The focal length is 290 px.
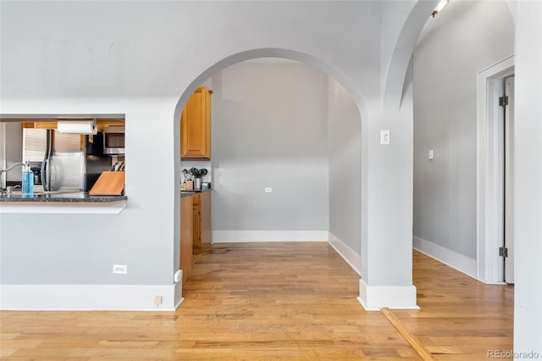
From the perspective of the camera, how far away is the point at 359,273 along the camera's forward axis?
10.9 ft

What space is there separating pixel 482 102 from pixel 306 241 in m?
3.23

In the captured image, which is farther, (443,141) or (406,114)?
(443,141)

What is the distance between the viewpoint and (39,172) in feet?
14.3

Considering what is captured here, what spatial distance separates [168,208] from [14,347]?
1.29 metres

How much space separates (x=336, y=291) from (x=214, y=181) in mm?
3033

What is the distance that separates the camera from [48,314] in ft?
7.56

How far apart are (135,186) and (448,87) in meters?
3.82

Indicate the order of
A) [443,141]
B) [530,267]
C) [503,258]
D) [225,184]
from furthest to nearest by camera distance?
[225,184] > [443,141] > [503,258] > [530,267]

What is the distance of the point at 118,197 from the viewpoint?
2309 millimetres

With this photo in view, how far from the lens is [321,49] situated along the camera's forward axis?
8.05 ft

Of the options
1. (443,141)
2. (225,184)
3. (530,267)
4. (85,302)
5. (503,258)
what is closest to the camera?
(530,267)

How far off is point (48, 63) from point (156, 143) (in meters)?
1.12

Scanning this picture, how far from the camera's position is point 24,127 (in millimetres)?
4488

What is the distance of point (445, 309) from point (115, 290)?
2.77 metres

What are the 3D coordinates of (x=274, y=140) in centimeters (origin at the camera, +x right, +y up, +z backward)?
(7, 73, -520)

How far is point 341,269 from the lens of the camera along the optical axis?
3.50m

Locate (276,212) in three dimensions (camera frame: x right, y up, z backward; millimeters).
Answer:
(99, -572, -5164)

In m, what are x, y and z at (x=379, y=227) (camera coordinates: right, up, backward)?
(0.94, -0.40, -2.46)

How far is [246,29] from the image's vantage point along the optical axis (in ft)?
8.00

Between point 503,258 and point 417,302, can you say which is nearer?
point 417,302

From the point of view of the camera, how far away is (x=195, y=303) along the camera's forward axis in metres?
2.52

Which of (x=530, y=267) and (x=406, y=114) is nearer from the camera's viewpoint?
(x=530, y=267)
